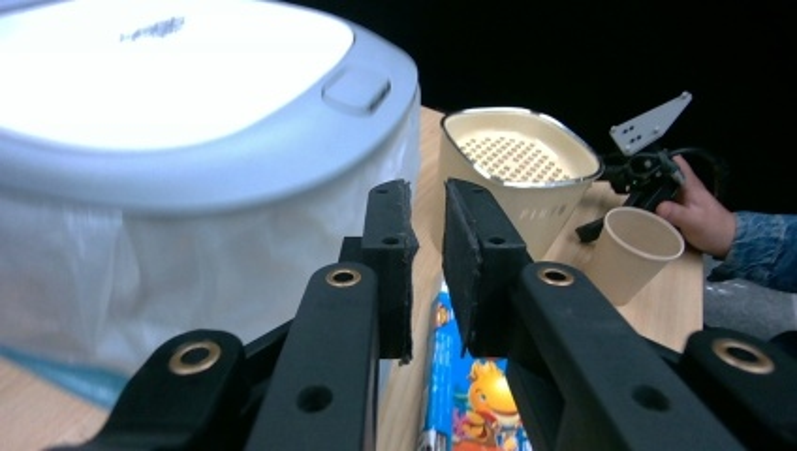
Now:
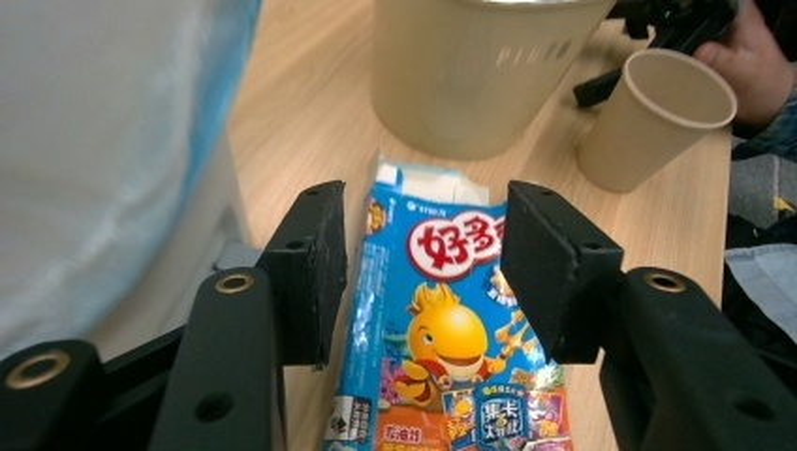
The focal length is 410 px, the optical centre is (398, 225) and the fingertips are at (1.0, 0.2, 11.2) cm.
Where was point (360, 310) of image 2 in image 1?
[436, 376]
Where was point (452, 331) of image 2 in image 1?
[498, 393]
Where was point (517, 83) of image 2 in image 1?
[534, 229]
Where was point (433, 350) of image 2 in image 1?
[487, 405]
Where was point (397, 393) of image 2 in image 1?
[464, 432]
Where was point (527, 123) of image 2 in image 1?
[543, 253]
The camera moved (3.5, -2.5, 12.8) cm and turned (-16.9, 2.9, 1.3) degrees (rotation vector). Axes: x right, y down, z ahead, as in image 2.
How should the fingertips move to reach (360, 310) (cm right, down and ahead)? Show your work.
Match in image 1: (436, 376)
Lens distortion: small
Without the rotation = (436, 376) rotated by (16.9, -2.9, -1.3) degrees = (415, 248)
Disparity in y = 248 - 310 = -62 px
Pixels from centre = 248 - 225 = 23 px
Depth = (focal length * move down - pixels from centre * move ahead) / disparity = (410 * (-2.5) - 23 * 12.8) / (-62) = (-1025 - 294.4) / (-62) = -1319.4 / (-62) = 21.3 cm
Right of the camera = (x - centre x) * depth / focal length = (360 - 398) * 21.3 / 410 = -2.0 cm
Down from the camera = (y - centre y) * depth / focal length = (310 - 225) * 21.3 / 410 = 4.4 cm
From the fingertips = (right, down, depth) - fingertips = (-2.0, 4.4, 21.3) - (1.0, 0.2, 11.2) = (-3.0, 4.2, 10.1) cm
Between the fingers? no
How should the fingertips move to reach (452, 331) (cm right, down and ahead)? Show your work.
Match in image 1: (498, 393)
Lens distortion: small
Without the rotation = (498, 393) rotated by (16.9, -2.9, -1.3) degrees = (472, 261)
Disparity in y = 261 - 331 = -70 px
Pixels from centre = 261 - 225 = 36 px
Depth = (focal length * move down - pixels from centre * move ahead) / disparity = (410 * (-2.5) - 36 * 12.8) / (-70) = (-1025 - 460.8) / (-70) = -1485.8 / (-70) = 21.2 cm
Right of the camera = (x - centre x) * depth / focal length = (452 - 398) * 21.2 / 410 = 2.8 cm
Down from the camera = (y - centre y) * depth / focal length = (331 - 225) * 21.2 / 410 = 5.5 cm
From the fingertips = (right, down, depth) - fingertips = (2.8, 5.5, 21.2) - (1.0, 0.2, 11.2) = (1.8, 5.3, 10.0) cm
Between the fingers? no
